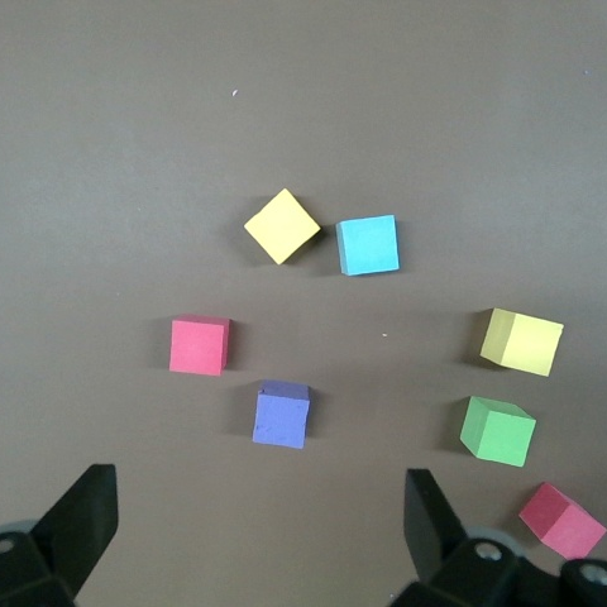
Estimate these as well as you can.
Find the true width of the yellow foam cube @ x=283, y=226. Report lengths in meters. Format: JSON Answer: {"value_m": 0.062}
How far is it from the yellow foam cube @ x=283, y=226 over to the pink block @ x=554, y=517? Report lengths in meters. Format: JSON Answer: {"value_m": 0.485}
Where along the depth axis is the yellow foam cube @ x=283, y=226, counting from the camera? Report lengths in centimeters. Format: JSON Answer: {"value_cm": 54.7}
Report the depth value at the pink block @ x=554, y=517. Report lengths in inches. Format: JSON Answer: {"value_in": 23.6}
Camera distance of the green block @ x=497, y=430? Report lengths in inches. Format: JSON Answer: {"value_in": 22.7}
